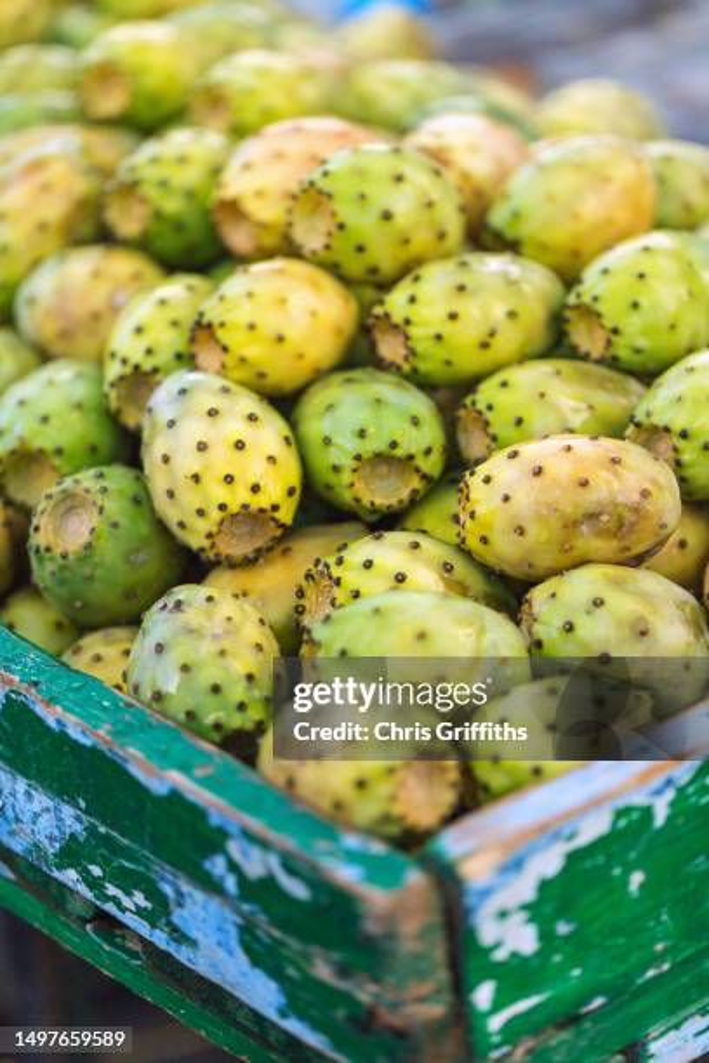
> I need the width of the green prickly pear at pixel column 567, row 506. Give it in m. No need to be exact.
0.05 m.
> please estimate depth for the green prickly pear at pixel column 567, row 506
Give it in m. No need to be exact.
0.75 m.
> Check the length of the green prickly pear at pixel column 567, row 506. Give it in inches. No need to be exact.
3 in.
